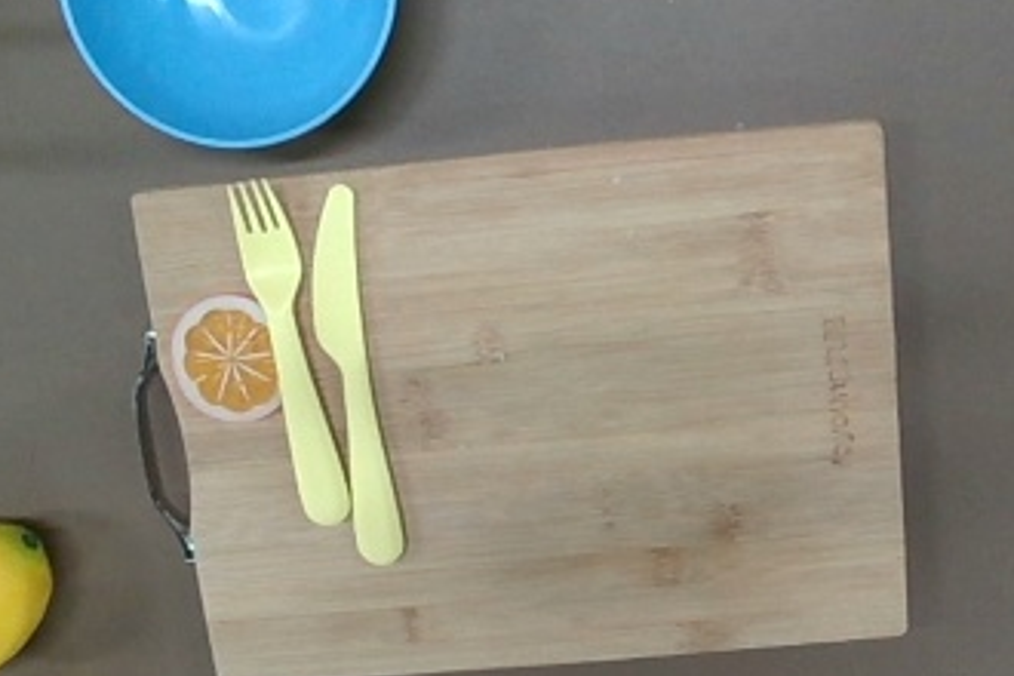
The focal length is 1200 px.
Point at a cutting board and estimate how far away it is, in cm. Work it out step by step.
Location: (545, 391)
Opposite edges: (184, 442), (894, 377)
Apparent size = √((894 - 184)² + (442 - 377)²) = 713 px
Physical size ≈ 32.3 cm
Distance from the camera = focal length × physical size / apparent size = 1200 × 32.3 / 713 = 54.4 cm
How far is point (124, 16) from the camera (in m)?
0.488
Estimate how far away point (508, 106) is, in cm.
52.5
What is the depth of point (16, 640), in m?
0.544
